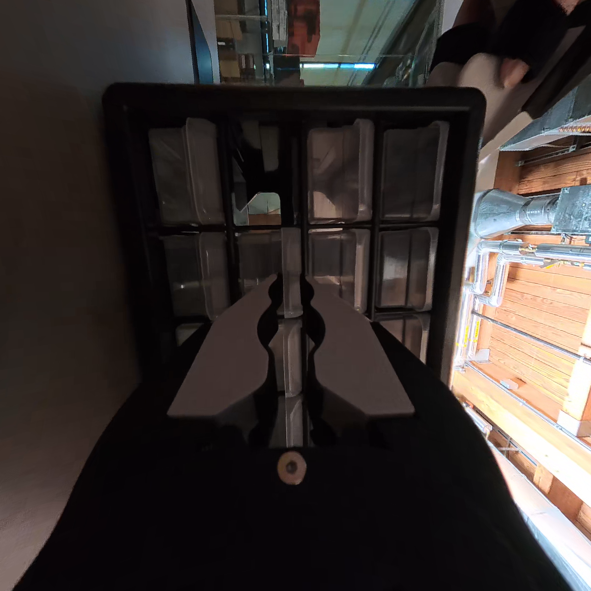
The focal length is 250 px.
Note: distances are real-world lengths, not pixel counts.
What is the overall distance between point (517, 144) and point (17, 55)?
116.92 inches

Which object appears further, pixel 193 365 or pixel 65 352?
pixel 65 352

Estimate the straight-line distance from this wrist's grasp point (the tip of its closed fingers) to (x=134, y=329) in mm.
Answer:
106

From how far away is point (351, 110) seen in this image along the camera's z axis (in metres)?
0.137

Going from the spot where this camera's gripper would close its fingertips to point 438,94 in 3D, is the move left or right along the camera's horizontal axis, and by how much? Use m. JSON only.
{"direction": "right", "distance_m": 0.080}

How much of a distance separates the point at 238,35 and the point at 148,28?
3.752m

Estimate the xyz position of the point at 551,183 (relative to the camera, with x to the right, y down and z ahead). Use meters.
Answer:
(2.496, -1.088, 2.418)

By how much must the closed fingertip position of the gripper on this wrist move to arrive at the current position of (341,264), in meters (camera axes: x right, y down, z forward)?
(0.032, -0.008, 0.011)

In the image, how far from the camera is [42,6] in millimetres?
101

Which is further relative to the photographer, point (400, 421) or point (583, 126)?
point (583, 126)

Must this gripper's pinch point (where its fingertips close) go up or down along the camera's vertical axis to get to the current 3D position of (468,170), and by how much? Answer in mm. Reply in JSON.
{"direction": "up", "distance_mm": 61}

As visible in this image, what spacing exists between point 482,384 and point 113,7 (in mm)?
3562

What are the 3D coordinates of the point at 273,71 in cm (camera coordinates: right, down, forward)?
(-30.3, -312.8, 346.3)

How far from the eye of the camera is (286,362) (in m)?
0.172

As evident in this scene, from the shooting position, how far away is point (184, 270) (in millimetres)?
159

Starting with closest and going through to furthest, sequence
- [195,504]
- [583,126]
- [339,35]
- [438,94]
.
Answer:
1. [195,504]
2. [438,94]
3. [583,126]
4. [339,35]

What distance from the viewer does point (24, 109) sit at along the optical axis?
0.092m

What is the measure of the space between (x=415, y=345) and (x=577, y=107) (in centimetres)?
254.4

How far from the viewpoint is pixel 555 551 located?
1681mm

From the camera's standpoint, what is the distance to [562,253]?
5.677 ft

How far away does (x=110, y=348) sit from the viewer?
134mm

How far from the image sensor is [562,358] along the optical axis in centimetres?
236.6

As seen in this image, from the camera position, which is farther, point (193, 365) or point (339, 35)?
point (339, 35)

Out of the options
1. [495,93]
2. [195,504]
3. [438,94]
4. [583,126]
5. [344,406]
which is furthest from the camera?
[583,126]

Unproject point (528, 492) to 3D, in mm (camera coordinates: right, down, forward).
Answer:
(1910, 1610, 2032)

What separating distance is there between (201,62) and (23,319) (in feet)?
1.328

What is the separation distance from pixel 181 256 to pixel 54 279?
0.210 ft
